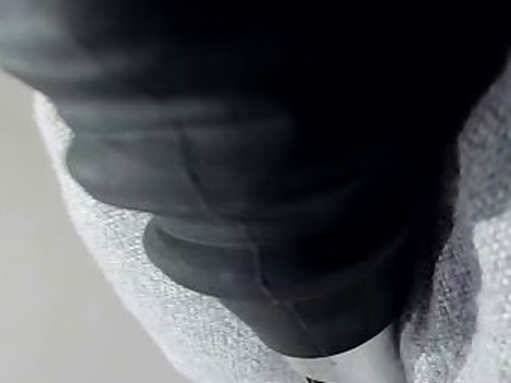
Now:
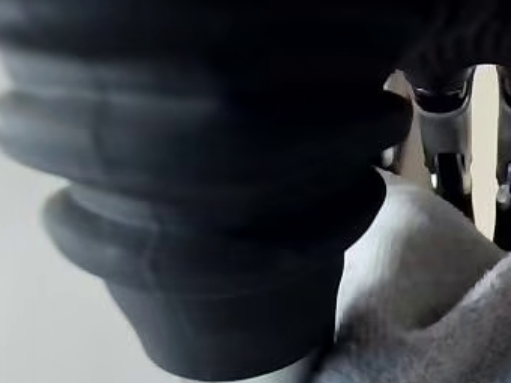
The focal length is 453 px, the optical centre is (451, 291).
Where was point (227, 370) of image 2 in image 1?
on the gripper
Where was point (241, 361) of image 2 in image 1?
on the gripper
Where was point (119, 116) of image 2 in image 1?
on the gripper
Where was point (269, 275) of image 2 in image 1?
on the gripper
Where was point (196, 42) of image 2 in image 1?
on the gripper
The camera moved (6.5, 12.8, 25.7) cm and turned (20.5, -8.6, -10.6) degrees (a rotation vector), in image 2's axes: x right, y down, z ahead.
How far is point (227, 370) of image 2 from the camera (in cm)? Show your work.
Match in image 1: it moves with the camera, so can't triangulate
Estimated depth ≈ 7.1 cm
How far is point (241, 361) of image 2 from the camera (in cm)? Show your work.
Match in image 1: it moves with the camera, so can't triangulate
Estimated depth ≈ 7.1 cm
